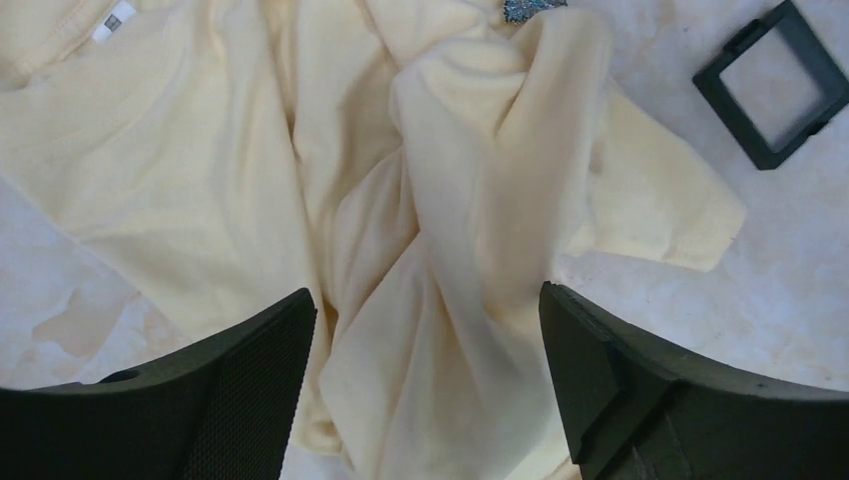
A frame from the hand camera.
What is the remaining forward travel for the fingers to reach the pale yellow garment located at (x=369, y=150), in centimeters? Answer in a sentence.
Moving straight along its axis, the tool tip reaches the level of the pale yellow garment located at (x=369, y=150) after 8.4 centimeters.
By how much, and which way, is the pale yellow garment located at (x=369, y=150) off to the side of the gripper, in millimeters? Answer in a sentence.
Compared with the fingertips, the pale yellow garment located at (x=369, y=150) sits off to the side by 30 millimeters left.
